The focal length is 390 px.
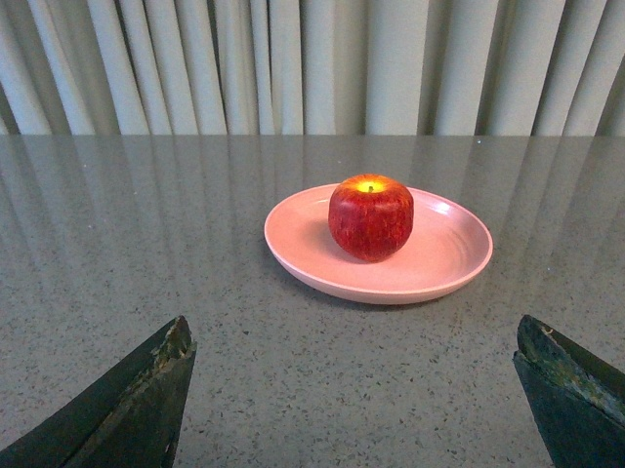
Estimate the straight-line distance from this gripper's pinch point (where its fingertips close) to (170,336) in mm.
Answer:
43

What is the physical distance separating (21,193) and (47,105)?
31.3 centimetres

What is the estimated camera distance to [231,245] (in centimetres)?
36.9

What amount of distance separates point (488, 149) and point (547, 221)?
260mm

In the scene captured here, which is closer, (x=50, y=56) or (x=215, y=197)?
(x=215, y=197)

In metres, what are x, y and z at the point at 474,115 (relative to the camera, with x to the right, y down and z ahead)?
(0.294, -0.226, 0.705)

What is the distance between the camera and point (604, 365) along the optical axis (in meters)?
0.079

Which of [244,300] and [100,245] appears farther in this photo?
[100,245]

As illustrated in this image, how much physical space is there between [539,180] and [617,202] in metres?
0.092

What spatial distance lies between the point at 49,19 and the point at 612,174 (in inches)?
34.48

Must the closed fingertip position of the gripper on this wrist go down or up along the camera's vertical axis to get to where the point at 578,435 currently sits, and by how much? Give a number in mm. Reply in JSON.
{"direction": "down", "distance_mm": 18}

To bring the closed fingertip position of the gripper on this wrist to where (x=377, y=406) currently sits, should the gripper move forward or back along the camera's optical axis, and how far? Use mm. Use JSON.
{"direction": "forward", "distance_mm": 115}

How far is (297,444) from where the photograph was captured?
19.8 cm

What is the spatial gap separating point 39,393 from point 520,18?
2.529 ft

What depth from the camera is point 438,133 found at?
0.736 metres

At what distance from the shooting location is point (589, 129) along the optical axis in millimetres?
721

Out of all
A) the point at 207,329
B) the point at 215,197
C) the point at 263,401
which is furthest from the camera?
the point at 215,197

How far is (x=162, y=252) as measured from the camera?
35.9 centimetres

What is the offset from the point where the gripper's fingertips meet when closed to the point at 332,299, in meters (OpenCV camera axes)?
(0.006, 0.024, 0.196)

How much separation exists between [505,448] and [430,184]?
14.48 inches

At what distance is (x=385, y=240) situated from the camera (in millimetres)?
309

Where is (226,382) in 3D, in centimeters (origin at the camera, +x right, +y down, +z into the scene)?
(-5.1, 8.5, 23.1)

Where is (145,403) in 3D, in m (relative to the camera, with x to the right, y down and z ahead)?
(-0.032, 0.032, 0.075)

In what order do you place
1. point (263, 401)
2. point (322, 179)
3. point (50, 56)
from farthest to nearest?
1. point (50, 56)
2. point (322, 179)
3. point (263, 401)

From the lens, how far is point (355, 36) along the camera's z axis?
65.6 cm

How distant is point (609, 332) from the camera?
27.0 centimetres
